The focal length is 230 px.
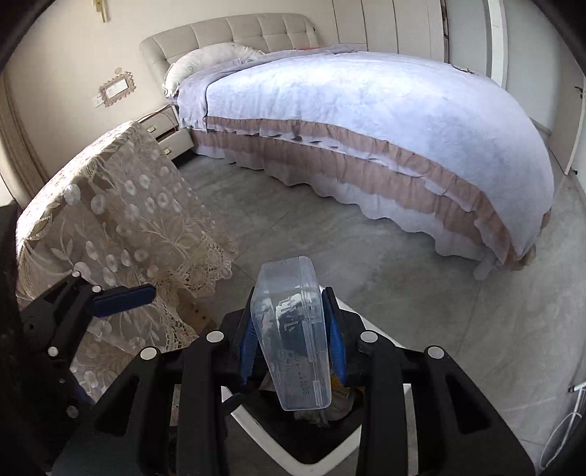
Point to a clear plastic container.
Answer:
(289, 330)

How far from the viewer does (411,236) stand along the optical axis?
68.5cm

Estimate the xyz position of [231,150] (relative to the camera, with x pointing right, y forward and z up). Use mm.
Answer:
(-327, 1100, 481)

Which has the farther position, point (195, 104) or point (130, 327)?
point (195, 104)

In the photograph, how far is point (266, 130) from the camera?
793mm

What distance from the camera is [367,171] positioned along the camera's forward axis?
622mm

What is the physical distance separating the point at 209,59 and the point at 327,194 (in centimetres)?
137.5

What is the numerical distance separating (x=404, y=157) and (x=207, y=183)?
100.1 cm

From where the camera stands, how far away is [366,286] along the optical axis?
609 millimetres

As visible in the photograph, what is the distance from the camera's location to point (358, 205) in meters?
0.82

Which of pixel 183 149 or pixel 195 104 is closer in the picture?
pixel 195 104

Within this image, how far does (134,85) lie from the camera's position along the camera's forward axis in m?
1.06

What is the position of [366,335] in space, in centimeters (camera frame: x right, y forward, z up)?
(2.8, 7.7, -3.6)

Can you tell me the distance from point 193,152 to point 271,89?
102.5 cm

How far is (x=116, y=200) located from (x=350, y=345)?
0.29 meters

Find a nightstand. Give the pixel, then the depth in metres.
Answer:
(165, 132), 1.193 metres

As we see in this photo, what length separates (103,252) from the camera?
207mm

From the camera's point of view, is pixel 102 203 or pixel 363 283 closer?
pixel 102 203

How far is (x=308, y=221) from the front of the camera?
0.82m
